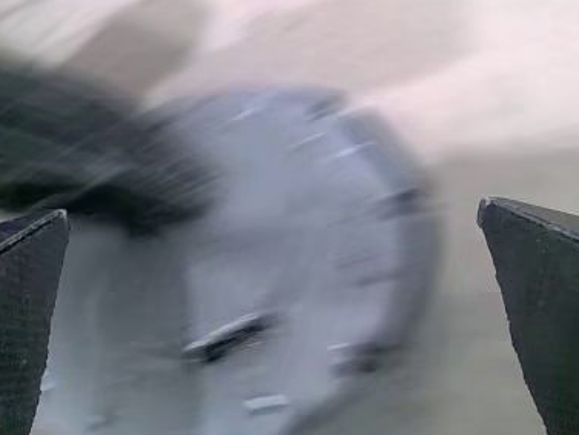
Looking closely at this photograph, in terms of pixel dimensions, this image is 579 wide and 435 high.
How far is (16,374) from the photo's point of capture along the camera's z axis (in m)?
0.075

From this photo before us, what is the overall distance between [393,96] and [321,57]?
3.4 cm

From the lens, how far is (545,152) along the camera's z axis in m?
0.161

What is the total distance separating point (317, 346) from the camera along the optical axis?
11.1 centimetres

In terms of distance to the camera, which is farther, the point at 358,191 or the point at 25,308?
the point at 358,191

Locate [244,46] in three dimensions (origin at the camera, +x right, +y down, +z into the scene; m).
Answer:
(-0.017, -0.064, 0.221)

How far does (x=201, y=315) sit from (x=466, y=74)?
4.49 inches

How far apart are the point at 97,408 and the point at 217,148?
2.37 inches

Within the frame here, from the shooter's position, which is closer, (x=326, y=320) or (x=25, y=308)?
(x=25, y=308)

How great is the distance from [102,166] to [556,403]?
3.24 inches

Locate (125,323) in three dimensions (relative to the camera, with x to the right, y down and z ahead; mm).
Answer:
(-34, 22, 123)

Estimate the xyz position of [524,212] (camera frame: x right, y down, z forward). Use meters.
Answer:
(0.034, -0.001, 0.091)

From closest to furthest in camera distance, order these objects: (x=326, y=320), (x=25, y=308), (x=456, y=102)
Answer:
(x=25, y=308) < (x=326, y=320) < (x=456, y=102)

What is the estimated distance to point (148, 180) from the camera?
116 millimetres

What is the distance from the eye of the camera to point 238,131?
0.139m

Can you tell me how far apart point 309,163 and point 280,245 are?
0.020 m

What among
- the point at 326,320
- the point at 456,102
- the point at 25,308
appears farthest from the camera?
the point at 456,102

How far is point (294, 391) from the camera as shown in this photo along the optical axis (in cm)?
10.9

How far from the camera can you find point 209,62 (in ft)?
0.727

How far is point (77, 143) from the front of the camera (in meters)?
0.113

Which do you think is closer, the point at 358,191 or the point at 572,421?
the point at 572,421

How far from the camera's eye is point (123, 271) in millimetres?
127

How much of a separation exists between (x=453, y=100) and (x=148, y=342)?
0.112 meters
